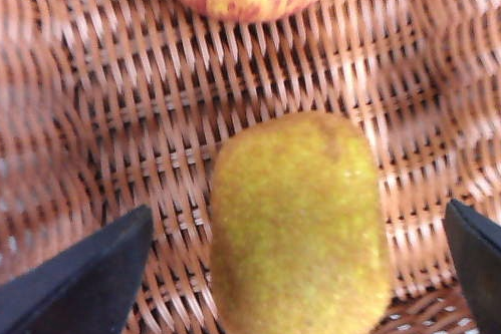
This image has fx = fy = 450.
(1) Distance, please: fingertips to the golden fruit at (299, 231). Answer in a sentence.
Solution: The gap between the jaw tips and the golden fruit at (299, 231) is about 0.7 centimetres.
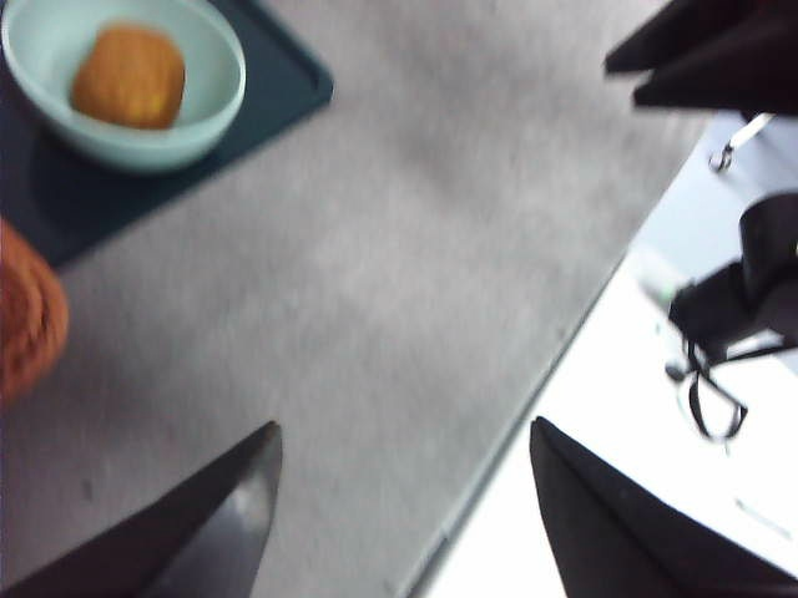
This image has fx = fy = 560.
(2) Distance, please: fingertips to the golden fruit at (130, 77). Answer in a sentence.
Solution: The gap between the jaw tips and the golden fruit at (130, 77) is about 29.1 centimetres.
